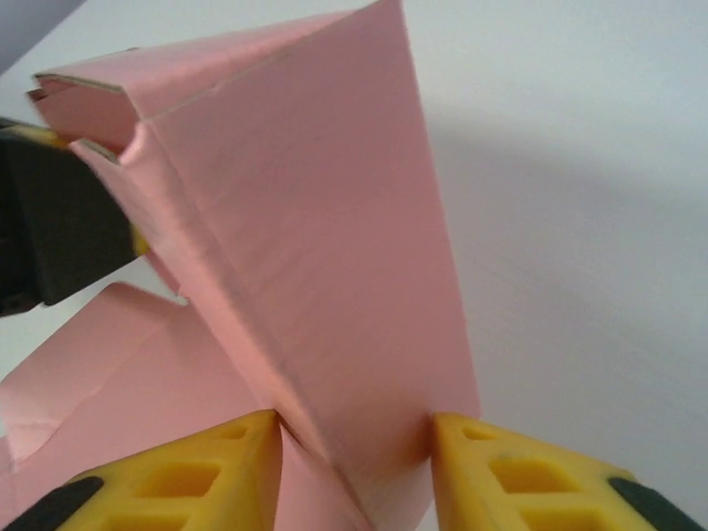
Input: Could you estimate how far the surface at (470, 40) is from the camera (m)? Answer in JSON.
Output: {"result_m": 0.330}
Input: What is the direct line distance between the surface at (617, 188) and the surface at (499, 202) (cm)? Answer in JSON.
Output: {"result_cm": 6.6}
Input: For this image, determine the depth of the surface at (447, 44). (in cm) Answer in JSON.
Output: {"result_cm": 33.4}
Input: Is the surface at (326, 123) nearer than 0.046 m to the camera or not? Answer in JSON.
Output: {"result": false}
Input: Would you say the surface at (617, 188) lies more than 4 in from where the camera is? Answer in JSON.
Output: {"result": true}
